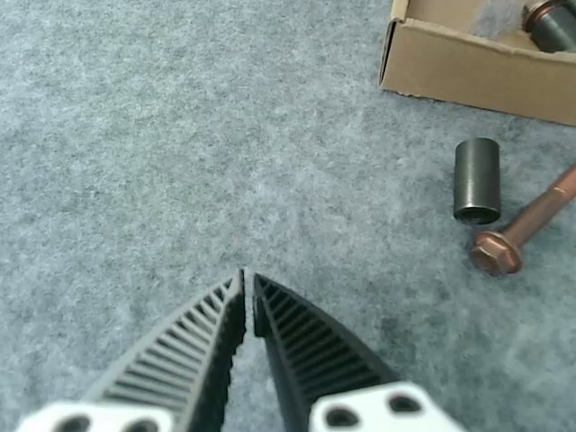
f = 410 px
In camera coordinates, the sleeve near [476, 178] has a depth of 0.168m.
For pixel [140, 81] versus pixel [248, 261], closer to the camera is pixel [248, 261].
The picture puts pixel [266, 113] at a depth of 0.211m.
Measured from the camera, the closer of pixel [442, 278] and pixel [480, 133] is pixel [442, 278].
Pixel [272, 225] is at a depth of 0.186m.
From where the picture was taken, pixel [151, 227] is about 0.191m away.
From pixel [140, 81] to the sleeve near [476, 178] it is 0.180m.
